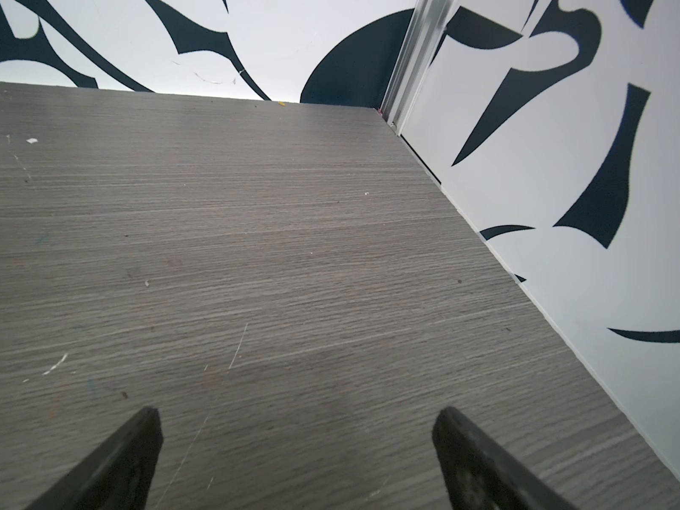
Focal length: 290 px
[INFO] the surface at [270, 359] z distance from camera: 0.17 metres.
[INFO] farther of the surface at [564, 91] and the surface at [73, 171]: The surface at [564, 91].
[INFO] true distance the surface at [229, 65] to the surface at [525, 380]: 0.44 metres.
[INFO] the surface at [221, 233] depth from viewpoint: 0.21 metres.
